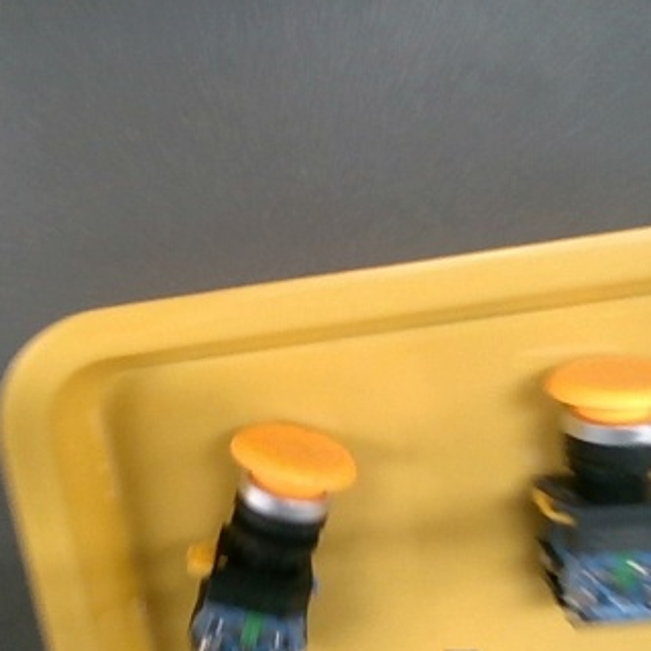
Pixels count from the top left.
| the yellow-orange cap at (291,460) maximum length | 3.9 cm |
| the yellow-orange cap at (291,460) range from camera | 23.4 cm |
